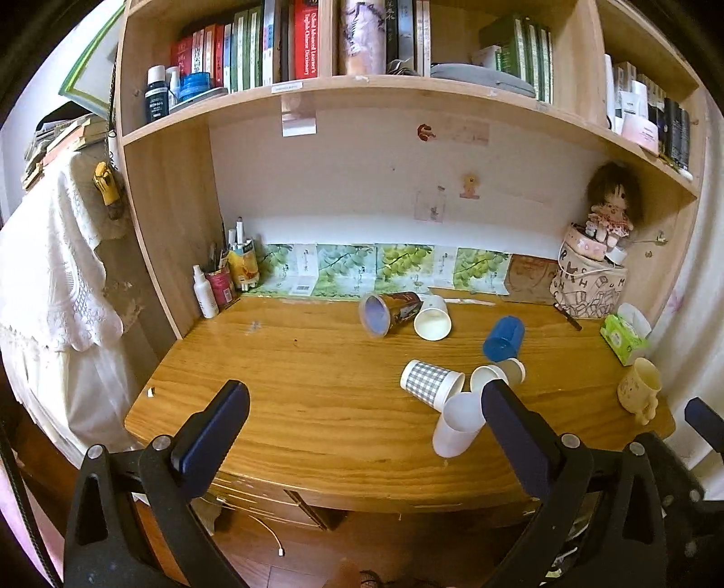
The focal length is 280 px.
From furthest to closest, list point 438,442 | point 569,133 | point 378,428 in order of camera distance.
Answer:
point 569,133, point 378,428, point 438,442

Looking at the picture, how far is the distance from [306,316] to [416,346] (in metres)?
0.249

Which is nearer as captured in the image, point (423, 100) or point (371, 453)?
point (371, 453)

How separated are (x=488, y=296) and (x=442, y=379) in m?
0.377

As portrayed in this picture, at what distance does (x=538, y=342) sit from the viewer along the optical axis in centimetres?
52.1

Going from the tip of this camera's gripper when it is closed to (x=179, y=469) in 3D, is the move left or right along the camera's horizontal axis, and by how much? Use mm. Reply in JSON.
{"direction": "left", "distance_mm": 54}

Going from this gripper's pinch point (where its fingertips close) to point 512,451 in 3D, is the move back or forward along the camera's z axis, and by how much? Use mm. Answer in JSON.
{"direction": "back", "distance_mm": 53}

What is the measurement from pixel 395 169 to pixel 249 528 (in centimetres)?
124.6

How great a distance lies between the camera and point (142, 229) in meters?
0.388

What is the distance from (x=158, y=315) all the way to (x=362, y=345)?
0.481m

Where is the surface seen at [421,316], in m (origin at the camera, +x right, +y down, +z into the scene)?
(0.112, 0.028, 0.523)

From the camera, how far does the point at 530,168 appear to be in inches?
20.60

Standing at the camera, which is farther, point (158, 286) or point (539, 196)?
point (539, 196)

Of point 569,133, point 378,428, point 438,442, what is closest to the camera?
point 438,442

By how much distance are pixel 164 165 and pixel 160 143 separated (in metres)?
0.051

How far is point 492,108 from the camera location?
0.457 metres

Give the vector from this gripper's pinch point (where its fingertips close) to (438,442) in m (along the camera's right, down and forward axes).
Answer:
(0.100, 0.149, 0.193)

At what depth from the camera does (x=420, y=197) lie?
60.7 cm

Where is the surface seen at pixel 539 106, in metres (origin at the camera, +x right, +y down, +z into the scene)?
(0.224, -0.247, 0.231)

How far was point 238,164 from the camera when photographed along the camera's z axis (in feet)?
1.920

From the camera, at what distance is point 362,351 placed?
51.9 centimetres

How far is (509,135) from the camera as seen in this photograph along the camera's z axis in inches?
19.19

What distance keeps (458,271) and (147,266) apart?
733 millimetres

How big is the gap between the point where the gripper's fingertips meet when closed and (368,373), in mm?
354

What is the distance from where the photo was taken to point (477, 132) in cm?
49.9

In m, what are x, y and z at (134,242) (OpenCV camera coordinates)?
(-0.476, -0.125, 0.425)
